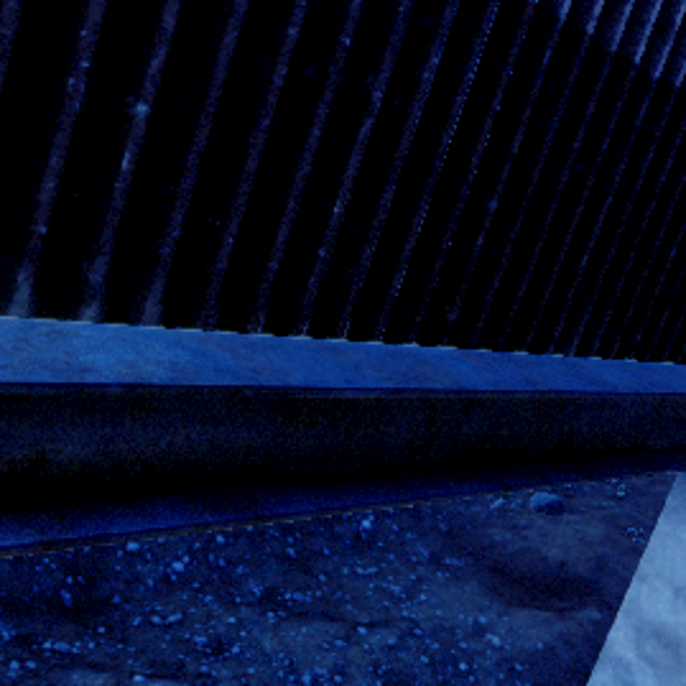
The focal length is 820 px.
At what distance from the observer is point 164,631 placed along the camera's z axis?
245 inches

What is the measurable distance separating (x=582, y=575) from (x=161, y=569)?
434cm

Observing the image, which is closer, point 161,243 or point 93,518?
point 93,518

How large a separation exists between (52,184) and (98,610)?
9.97 feet

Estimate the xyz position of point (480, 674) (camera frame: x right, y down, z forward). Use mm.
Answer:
(1175, 2673, 6871)

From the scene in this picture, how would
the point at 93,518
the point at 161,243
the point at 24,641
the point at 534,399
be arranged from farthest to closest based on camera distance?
the point at 161,243
the point at 24,641
the point at 534,399
the point at 93,518

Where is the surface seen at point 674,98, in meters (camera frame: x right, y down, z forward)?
(4.18, -3.08, 9.59)

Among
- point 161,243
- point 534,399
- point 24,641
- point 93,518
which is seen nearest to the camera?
point 93,518

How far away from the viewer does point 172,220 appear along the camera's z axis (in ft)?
21.2

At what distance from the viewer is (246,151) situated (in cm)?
659

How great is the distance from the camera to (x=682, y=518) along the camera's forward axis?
4.70m

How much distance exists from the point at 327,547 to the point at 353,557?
0.83 feet

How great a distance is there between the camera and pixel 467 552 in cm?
844

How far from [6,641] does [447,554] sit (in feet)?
13.6

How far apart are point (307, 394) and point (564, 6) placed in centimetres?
726

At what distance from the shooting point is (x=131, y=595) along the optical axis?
642 cm

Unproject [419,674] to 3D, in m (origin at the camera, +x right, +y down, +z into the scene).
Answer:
(0.65, 2.56, 6.64)

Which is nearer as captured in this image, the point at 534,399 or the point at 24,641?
the point at 534,399

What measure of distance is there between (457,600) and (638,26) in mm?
6474

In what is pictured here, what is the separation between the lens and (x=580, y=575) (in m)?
8.51

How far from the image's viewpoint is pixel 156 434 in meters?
2.00

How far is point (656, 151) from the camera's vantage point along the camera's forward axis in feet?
33.0
